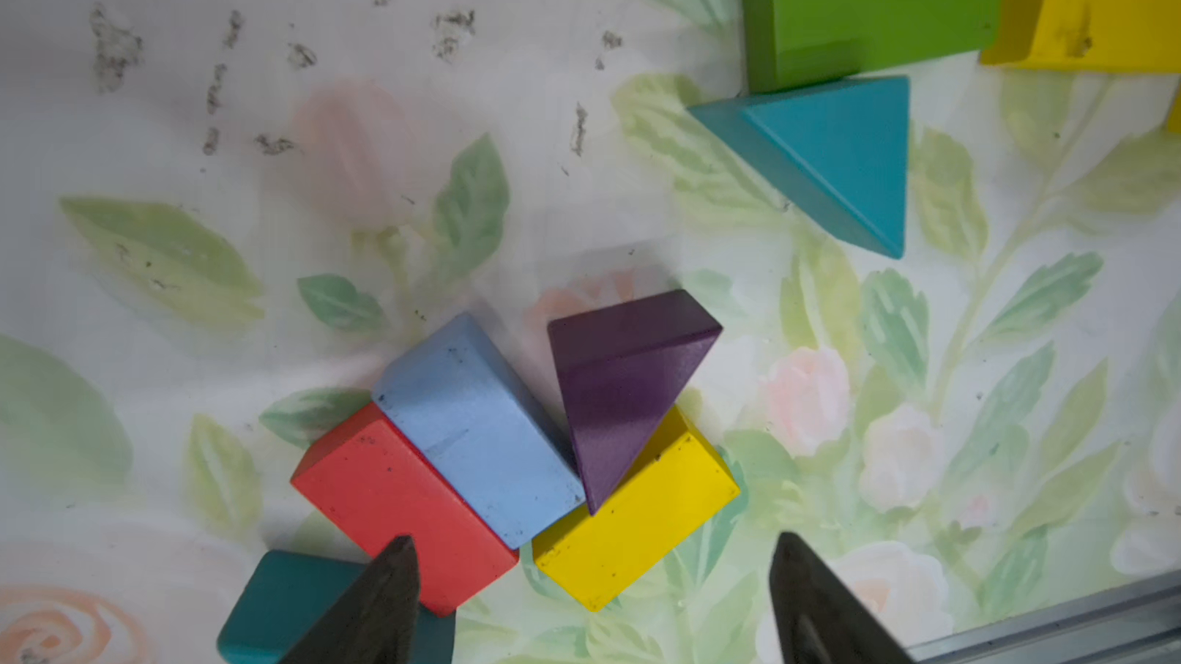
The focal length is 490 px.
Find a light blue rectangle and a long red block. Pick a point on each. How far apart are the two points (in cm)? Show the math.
Light blue rectangle: pixel (452, 394), depth: about 12.5 cm
Long red block: pixel (364, 474), depth: about 12.7 cm
Offset in the image plane: about 3.1 cm
Depth offset = 12.7 - 12.5 = 0.2 cm
Distance = sqrt(offset in the image plane^2 + depth offset^2) = sqrt(3.1^2 + 0.2^2) = 3.1 cm
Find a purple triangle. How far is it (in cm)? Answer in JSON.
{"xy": [627, 351], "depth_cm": 11.8}
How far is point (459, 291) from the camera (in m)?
0.133
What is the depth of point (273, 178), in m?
0.117
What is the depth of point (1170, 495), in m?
0.213
